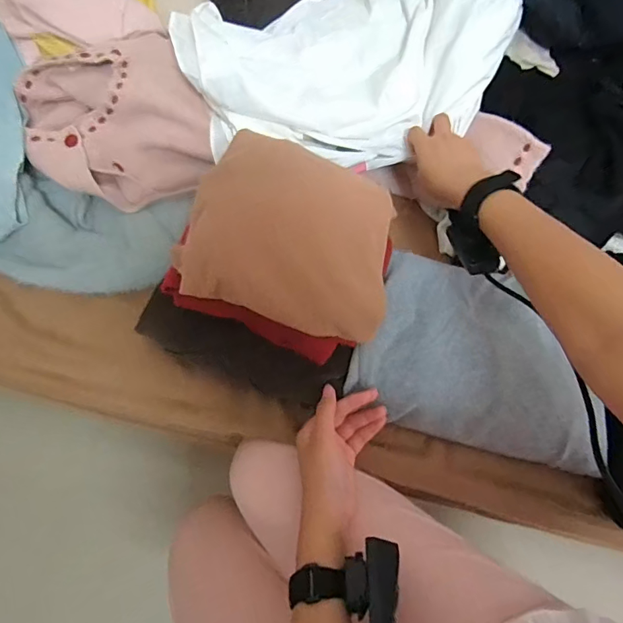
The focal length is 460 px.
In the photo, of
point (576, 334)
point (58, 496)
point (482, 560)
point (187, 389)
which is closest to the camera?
point (576, 334)

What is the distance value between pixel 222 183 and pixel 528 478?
43.9 centimetres

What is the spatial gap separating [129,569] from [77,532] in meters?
0.16

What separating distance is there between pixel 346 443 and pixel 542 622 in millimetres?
225

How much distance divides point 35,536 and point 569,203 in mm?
1307

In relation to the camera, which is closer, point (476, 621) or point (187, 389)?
point (476, 621)

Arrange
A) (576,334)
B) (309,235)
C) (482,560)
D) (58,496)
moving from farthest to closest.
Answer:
1. (58,496)
2. (482,560)
3. (309,235)
4. (576,334)

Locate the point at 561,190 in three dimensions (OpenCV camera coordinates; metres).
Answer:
(0.312, -0.153, 0.569)

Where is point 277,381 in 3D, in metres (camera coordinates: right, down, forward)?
(-0.038, 0.075, 0.523)

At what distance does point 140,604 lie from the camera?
1.18m

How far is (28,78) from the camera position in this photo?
23.47 inches

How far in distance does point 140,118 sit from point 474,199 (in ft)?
1.50

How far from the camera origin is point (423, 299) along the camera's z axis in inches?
21.47

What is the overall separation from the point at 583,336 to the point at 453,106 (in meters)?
0.37

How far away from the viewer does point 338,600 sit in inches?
16.08

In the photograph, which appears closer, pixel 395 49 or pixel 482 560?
pixel 482 560

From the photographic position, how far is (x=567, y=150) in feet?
1.83

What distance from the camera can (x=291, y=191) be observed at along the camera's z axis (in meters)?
0.43

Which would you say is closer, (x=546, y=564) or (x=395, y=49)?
(x=395, y=49)

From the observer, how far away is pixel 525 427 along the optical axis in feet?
1.58

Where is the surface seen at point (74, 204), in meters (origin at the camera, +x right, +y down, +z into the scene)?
(-0.320, -0.145, 0.609)

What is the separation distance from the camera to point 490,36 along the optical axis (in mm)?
559

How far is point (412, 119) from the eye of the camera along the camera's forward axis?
1.939ft
